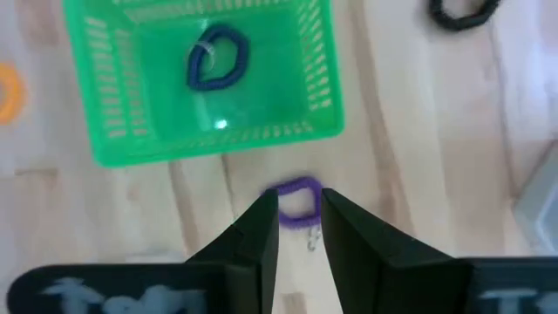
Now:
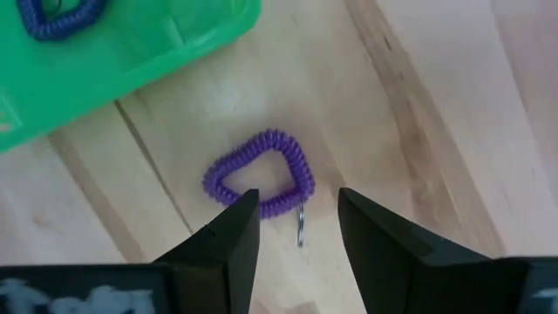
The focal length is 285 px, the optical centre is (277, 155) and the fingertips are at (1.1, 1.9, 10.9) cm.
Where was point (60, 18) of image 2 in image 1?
[210, 81]
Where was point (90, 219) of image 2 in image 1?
[170, 206]
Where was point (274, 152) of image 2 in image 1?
[307, 190]
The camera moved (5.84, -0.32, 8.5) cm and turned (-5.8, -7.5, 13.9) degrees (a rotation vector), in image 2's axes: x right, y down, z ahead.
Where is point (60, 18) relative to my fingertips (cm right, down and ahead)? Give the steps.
Same point in image 1: (210, 81)
Lens distortion: small
Without the rotation = (210, 81) rotated by (5.8, 7.5, -13.9) degrees = (228, 66)
Parallax in x = 228 - 60 = 168 px
Pixels from centre = 228 - 277 = -49 px
Depth = (focal length × move right - pixels from centre × move ahead) / parallax = (285 × 5.84 - (-49) × 8.5) / 168 = (1664.4 - (-416.5)) / 168 = 2080.9 / 168 = 12.4 cm
Right of the camera ≈ -9.6 cm
Down from the camera ≈ -6.0 cm
From the fingertips = (right, down, depth) - fingertips = (-9.6, -6.0, 12.4) - (1.1, 1.9, 10.9) = (-10.7, -7.9, 1.5) cm
Is that point where the fingertips would close? no
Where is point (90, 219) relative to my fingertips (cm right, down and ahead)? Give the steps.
Same point in image 1: (170, 206)
Lens distortion: small
Without the rotation = (170, 206) rotated by (5.8, 7.5, -13.9) degrees = (223, 194)
Parallax in x = 223 - 90 = 133 px
Pixels from centre = 223 - 277 = -54 px
Depth = (focal length × move right - pixels from centre × move ahead) / parallax = (285 × 5.84 - (-54) × 8.5) / 133 = (1664.4 - (-459)) / 133 = 2123.4 / 133 = 16.0 cm
Right of the camera ≈ -10.7 cm
Down from the camera ≈ 3.6 cm
From the fingertips = (right, down, depth) - fingertips = (-10.7, 3.6, 16.0) - (1.1, 1.9, 10.9) = (-11.8, 1.7, 5.1) cm
Is that point where the fingertips would close? no
